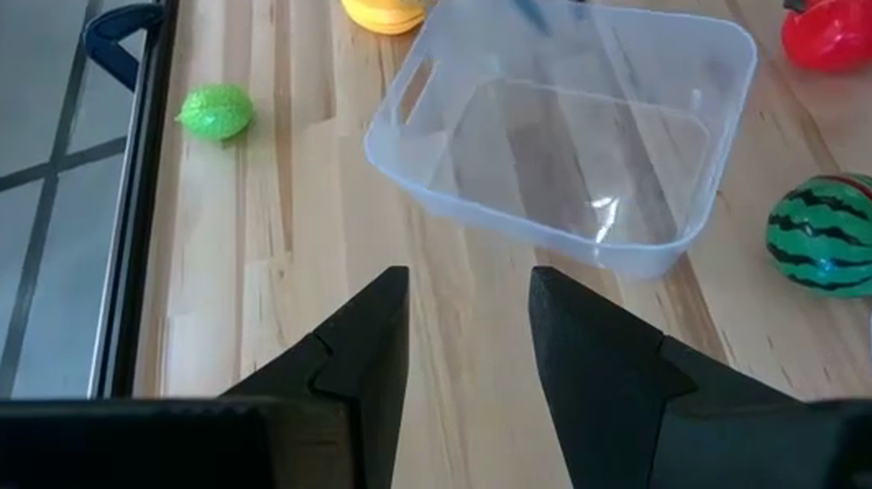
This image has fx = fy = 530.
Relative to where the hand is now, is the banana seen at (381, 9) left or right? Left!
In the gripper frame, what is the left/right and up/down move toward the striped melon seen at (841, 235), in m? It's 0.185 m right and 0.045 m down.
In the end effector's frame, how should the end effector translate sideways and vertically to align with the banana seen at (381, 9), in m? Go 0.054 m left and 0.056 m up.
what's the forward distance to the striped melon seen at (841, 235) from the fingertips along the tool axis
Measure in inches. About 5.3 in along the axis.
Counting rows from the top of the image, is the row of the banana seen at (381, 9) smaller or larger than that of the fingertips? The row number is smaller for the banana seen at (381, 9).
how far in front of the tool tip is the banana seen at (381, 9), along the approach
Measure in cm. 39.0 cm forward.
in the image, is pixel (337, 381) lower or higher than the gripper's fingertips Pixel (337, 381) is lower in the image.
